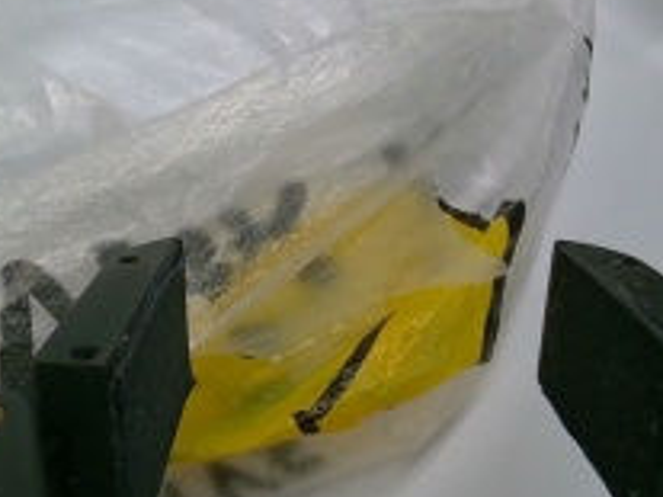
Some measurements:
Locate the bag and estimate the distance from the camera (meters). column 20, row 139, 0.150m
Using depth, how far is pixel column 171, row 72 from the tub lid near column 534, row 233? I can't spot any tub lid.
